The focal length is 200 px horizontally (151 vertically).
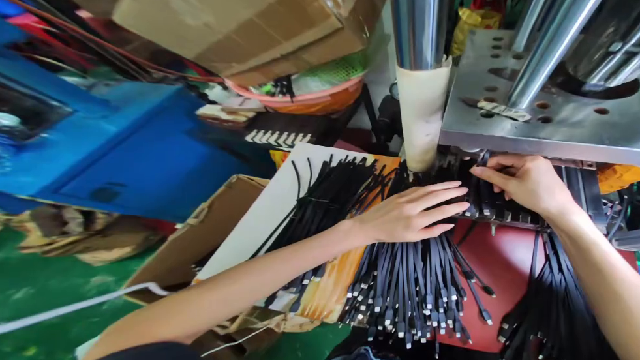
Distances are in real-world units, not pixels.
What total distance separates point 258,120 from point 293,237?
507 millimetres

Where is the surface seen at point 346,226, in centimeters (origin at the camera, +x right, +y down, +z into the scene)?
(3.1, 8.3, 28.4)

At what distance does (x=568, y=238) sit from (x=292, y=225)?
390mm

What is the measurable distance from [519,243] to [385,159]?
334mm

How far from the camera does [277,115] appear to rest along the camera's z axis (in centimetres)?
71.5

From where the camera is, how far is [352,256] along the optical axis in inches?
13.19

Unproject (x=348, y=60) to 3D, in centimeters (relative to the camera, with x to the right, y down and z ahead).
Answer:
(6.9, -36.4, 53.4)

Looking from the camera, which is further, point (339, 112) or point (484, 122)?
point (339, 112)

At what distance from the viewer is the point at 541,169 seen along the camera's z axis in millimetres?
155

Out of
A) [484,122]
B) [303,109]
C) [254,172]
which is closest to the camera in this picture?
[484,122]

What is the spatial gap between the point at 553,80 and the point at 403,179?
0.940 ft

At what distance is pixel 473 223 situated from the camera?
0.280m

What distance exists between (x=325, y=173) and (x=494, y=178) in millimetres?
323

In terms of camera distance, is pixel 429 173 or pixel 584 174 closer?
pixel 584 174

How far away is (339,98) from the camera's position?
1.984ft

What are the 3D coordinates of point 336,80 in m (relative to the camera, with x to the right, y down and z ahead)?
(0.049, -0.332, 0.592)

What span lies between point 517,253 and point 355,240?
273mm

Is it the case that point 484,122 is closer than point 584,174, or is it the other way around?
point 484,122

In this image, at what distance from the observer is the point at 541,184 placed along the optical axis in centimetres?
15.0

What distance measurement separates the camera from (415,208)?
23.2cm

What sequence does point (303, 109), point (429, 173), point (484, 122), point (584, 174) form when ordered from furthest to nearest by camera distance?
1. point (303, 109)
2. point (429, 173)
3. point (584, 174)
4. point (484, 122)

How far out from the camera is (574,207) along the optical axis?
0.412 feet

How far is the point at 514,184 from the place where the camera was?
0.174 m
